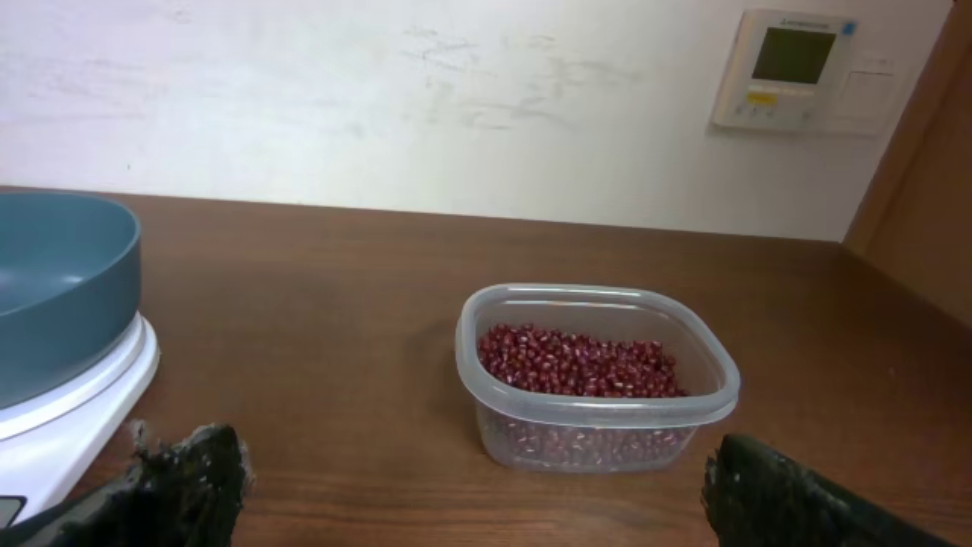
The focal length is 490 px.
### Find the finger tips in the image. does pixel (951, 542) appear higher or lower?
Pixel (951, 542) is lower in the image.

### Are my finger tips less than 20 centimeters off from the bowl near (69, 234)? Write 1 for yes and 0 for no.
0

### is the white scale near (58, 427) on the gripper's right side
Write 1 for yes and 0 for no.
0

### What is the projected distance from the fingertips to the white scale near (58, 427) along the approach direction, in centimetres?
I'd say 13.1 centimeters.

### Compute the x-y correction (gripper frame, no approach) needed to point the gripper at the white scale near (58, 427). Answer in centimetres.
It's 22.9 centimeters left and 11.4 centimeters down in the gripper's frame.

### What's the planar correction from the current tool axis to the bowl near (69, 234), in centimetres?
To line the gripper up with the bowl near (69, 234) in its own frame, it should move 28.4 centimeters left and 4.3 centimeters down.

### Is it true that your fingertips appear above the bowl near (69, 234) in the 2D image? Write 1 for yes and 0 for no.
0.

